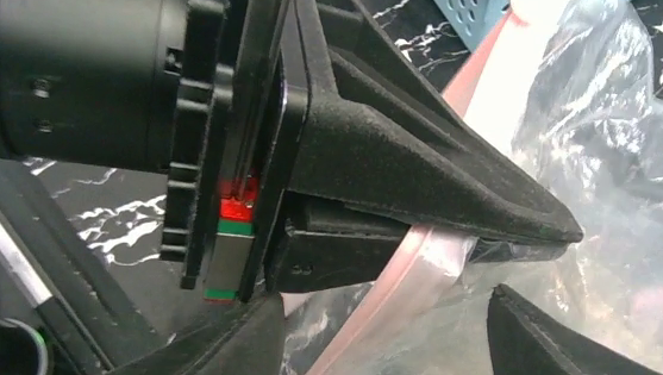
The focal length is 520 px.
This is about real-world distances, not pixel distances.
Between the spot at pixel [143, 199] and the spot at pixel [56, 360], what's the distance?
Answer:
11.7 cm
Between the spot at pixel [220, 22] and the spot at pixel [99, 362], what's the distance?
Answer:
30.4 cm
Between the spot at pixel [223, 42] and the spot at pixel [50, 232], what's the distance?
Answer:
33.8 cm
Please report how much more distance separates the camera from the spot at pixel [56, 360] than from the spot at pixel [220, 22].
Answer:
23.8 cm
What's the range from the camera to the spot at pixel [50, 232]?
Answer:
37.8 cm
